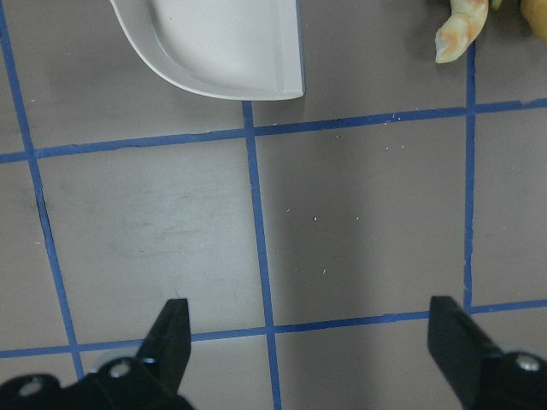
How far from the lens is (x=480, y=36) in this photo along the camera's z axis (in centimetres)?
41.4

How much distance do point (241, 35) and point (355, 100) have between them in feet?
0.445

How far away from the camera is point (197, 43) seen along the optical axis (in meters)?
0.409

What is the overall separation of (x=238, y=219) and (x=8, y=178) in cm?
25.8

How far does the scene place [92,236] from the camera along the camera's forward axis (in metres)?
0.456

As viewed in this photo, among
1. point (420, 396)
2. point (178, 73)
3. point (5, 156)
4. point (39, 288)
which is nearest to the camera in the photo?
point (178, 73)

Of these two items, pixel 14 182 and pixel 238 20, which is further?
pixel 14 182

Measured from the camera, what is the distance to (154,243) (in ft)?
1.507

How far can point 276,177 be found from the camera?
0.444 m

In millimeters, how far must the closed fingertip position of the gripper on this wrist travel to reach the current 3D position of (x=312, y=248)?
305

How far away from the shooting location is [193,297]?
0.475 metres

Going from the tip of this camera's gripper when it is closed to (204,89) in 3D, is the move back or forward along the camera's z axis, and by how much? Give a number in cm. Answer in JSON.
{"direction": "forward", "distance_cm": 22.5}

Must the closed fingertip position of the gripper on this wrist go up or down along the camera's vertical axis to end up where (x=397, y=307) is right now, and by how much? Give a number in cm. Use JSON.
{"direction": "down", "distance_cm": 8.6}

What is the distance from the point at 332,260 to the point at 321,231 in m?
0.038

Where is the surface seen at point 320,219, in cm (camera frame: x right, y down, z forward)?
(4.6, 1.8, 45.5)

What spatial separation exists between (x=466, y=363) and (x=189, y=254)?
1.257 feet

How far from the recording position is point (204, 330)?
1.590 feet

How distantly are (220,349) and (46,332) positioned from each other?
0.692 ft

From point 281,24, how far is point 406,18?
0.128 m

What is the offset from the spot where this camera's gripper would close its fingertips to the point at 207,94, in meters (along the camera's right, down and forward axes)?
(-0.080, -0.141, 0.213)

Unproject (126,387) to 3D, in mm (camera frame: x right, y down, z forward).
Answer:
(-34, 41, 88)

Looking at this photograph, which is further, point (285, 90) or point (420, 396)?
point (420, 396)

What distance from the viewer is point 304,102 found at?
16.79 inches

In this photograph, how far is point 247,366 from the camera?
1.628 ft

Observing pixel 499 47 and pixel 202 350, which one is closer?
pixel 499 47

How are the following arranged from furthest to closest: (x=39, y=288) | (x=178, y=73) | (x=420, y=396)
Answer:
1. (x=420, y=396)
2. (x=39, y=288)
3. (x=178, y=73)

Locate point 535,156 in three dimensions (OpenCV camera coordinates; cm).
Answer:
(28.3, -5.3, 44.3)
